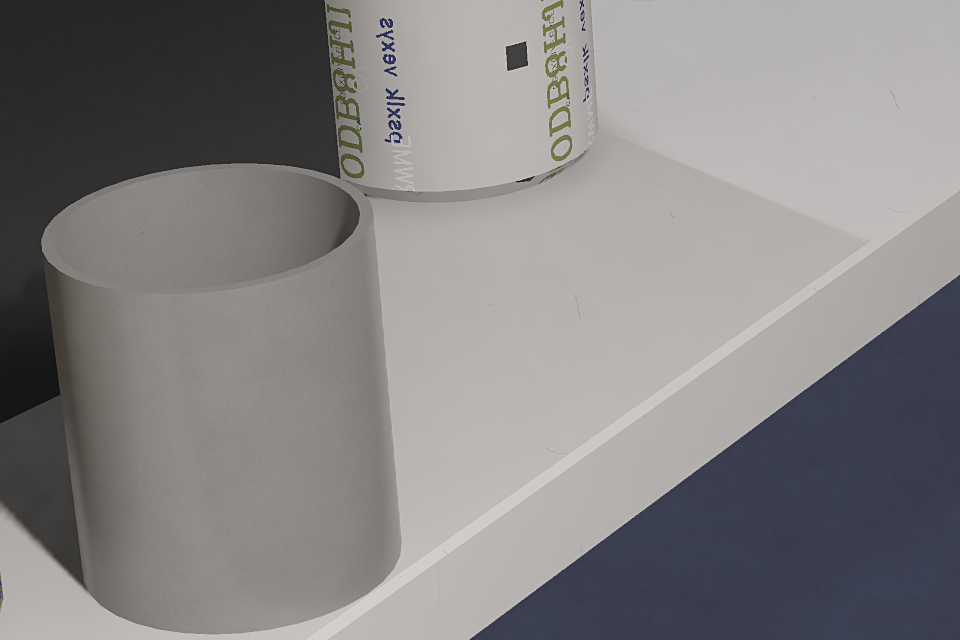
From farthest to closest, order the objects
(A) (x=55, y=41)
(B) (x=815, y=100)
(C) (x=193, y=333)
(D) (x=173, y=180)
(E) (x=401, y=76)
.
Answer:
(B) (x=815, y=100), (E) (x=401, y=76), (A) (x=55, y=41), (D) (x=173, y=180), (C) (x=193, y=333)

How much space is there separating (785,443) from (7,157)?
159.3cm

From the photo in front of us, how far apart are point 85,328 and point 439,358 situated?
0.553 feet

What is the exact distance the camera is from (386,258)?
1.06m

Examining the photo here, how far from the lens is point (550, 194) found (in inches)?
43.06

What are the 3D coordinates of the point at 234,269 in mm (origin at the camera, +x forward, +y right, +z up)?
(908, -59, 12)

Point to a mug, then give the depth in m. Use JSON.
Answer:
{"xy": [225, 396], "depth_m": 0.841}

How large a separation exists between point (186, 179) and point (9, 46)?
7.9cm

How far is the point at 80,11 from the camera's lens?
96.5cm

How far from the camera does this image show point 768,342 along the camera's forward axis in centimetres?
100.6

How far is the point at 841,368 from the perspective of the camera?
2.61m

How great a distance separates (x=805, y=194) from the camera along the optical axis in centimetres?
108.1

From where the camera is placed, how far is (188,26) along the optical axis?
994 millimetres

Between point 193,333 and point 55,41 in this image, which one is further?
point 55,41

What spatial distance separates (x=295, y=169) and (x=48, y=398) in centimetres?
13.0

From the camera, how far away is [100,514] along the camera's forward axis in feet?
2.85

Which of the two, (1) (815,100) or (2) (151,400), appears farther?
(1) (815,100)

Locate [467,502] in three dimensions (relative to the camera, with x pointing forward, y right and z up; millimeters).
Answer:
(918, -3, -44)
